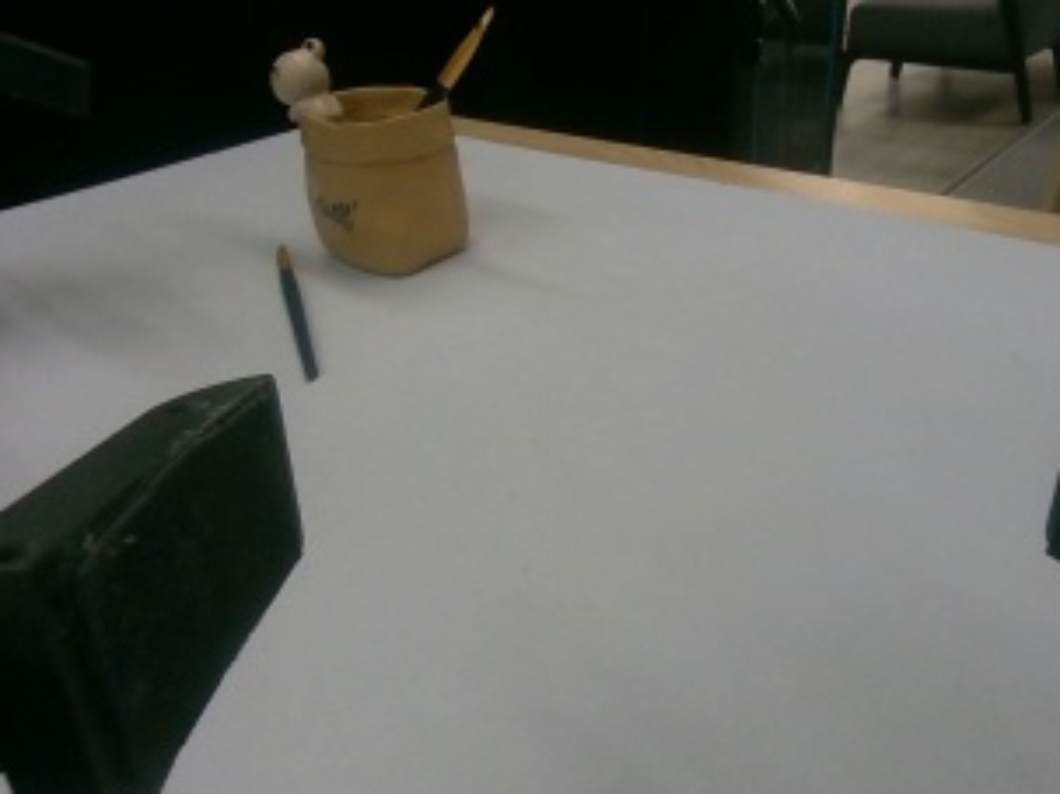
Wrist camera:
The camera depth at the tan holder pot is 36.4cm.
Width-wise, the tan holder pot comes in at 7.4cm.
